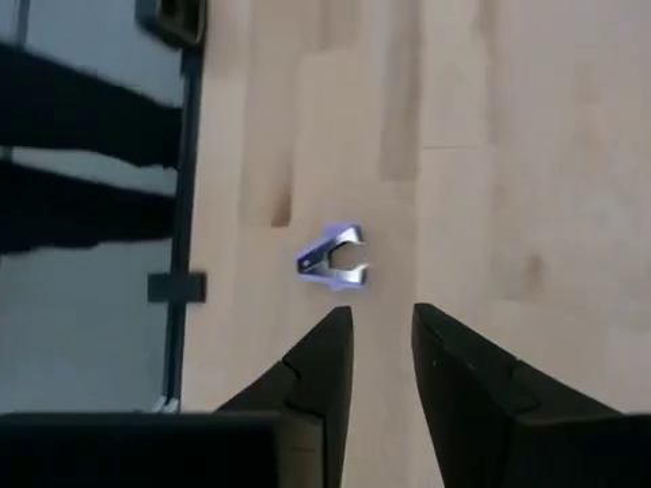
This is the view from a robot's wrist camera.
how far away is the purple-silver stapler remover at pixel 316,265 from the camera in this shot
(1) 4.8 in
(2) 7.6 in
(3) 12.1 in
3
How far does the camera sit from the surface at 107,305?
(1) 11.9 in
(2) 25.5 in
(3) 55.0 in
3
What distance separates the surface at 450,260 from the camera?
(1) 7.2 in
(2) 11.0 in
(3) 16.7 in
2
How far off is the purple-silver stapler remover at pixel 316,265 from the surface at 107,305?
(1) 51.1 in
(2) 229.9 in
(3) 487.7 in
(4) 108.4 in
1
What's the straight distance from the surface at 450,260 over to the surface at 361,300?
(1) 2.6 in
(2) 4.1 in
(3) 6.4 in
1
